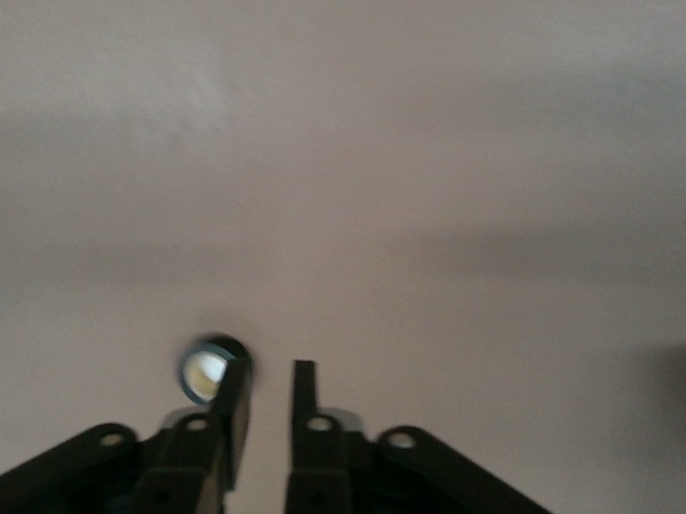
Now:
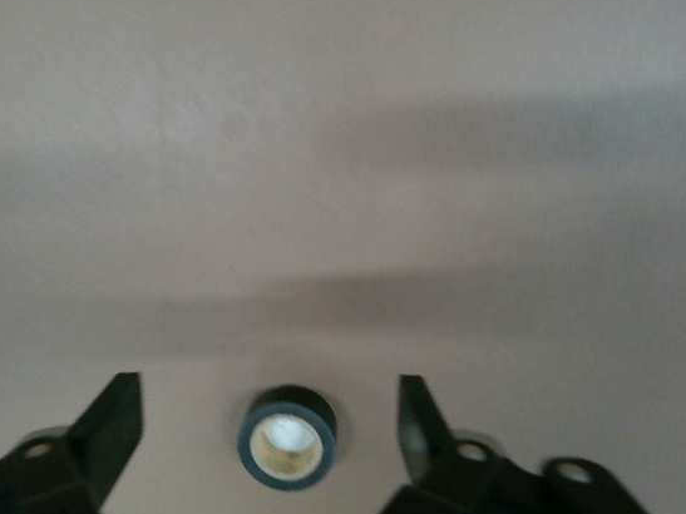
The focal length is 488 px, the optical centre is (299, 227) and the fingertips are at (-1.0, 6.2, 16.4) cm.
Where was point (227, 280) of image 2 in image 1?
[178, 236]
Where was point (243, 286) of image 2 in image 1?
[190, 242]
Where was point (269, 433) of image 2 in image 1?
[202, 366]
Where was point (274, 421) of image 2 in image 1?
[203, 358]
